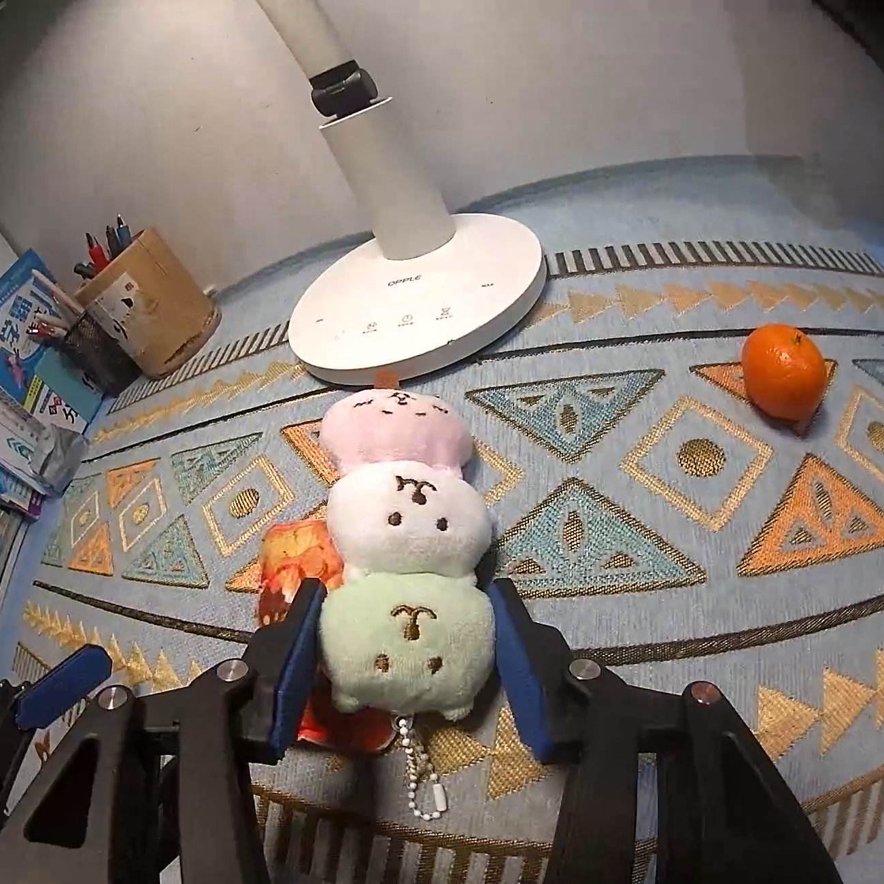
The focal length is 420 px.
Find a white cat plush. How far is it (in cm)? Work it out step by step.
Pixel: (396, 517)
Opposite edges: (326, 517), (491, 524)
Span in the image = sqrt((491 - 326)^2 + (524 - 517)^2) = 165 px
Actual span: about 5.0 cm
Depth = focal length * actual span / span in the image = 420 * 5.0 / 165 = 12.7 cm
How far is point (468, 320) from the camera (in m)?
0.180
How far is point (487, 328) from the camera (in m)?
0.178
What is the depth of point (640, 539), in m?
0.119
